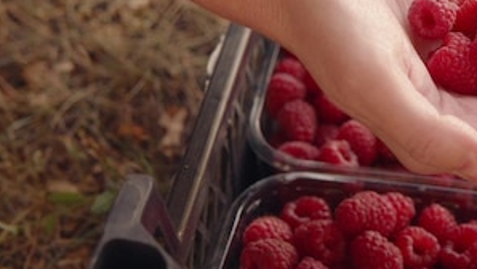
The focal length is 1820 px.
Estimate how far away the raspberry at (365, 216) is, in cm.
67.6
